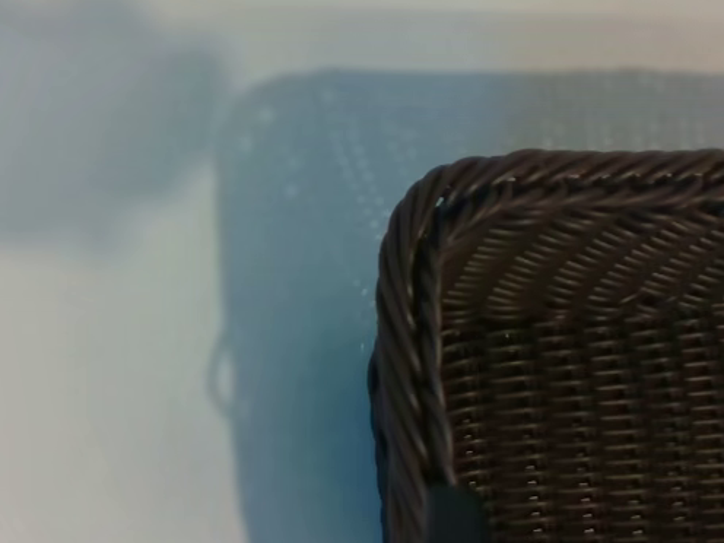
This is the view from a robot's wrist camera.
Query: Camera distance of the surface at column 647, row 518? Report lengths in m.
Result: I'd estimate 0.380 metres.
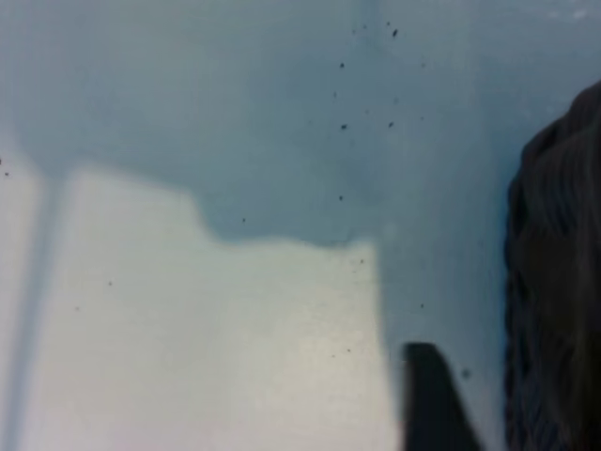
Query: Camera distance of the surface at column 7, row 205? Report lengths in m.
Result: I'd estimate 0.183 metres.
